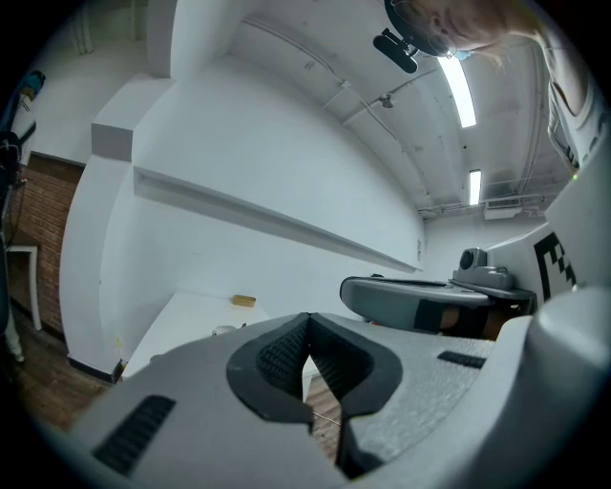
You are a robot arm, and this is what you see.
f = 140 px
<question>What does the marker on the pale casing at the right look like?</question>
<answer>It has a blocky black-and-white pattern of squares.</answer>
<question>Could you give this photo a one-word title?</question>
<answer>Gripper</answer>
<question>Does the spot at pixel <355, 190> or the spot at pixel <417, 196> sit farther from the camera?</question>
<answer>spot at pixel <417, 196></answer>
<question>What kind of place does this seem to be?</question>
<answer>It looks like an indoor room with plain white walls and bright strip lights on the ceiling.</answer>
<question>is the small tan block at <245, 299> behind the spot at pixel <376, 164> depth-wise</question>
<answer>No</answer>
